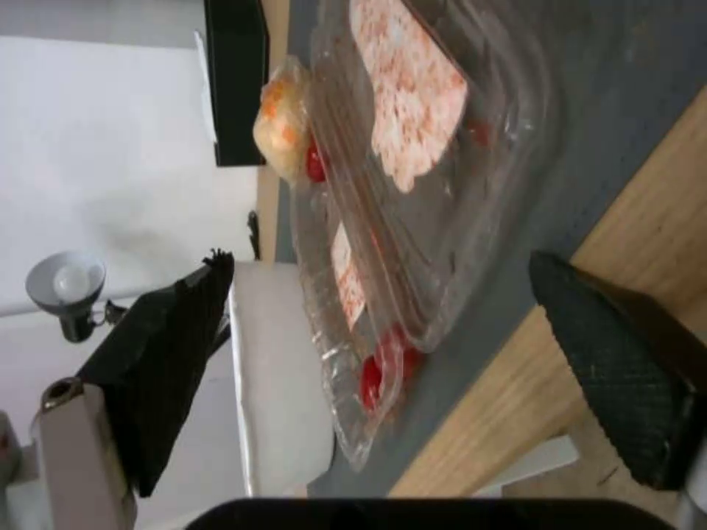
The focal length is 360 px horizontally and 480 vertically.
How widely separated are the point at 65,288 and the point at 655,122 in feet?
2.92

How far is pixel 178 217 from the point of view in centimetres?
87.5

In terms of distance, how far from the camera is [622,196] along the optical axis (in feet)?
0.32

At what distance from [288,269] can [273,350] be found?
0.313 feet

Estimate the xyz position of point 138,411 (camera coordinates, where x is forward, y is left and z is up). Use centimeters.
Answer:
(7.5, 4.6, -2.3)

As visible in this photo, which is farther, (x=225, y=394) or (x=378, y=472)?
(x=225, y=394)

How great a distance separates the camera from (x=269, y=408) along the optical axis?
0.33 metres

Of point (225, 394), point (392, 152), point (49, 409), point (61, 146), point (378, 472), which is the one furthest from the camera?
point (225, 394)

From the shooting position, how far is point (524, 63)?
124 mm

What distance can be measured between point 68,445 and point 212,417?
1258 mm

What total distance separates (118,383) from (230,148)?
0.68 metres

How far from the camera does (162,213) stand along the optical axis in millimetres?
854

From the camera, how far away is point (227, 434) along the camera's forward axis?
1.17 m

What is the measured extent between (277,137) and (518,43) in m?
0.26

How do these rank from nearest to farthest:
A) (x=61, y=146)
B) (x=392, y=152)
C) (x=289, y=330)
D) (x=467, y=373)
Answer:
(x=467, y=373), (x=392, y=152), (x=289, y=330), (x=61, y=146)

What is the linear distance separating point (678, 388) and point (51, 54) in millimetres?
827

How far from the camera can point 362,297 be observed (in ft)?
0.83

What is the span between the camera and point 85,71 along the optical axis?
62.9 centimetres

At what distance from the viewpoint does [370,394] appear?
0.21 meters

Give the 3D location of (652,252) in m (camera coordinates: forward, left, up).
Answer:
(0.092, -0.077, 0.002)

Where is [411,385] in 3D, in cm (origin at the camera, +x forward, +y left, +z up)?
(22.0, -3.5, -5.6)

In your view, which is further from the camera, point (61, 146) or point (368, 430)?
point (61, 146)
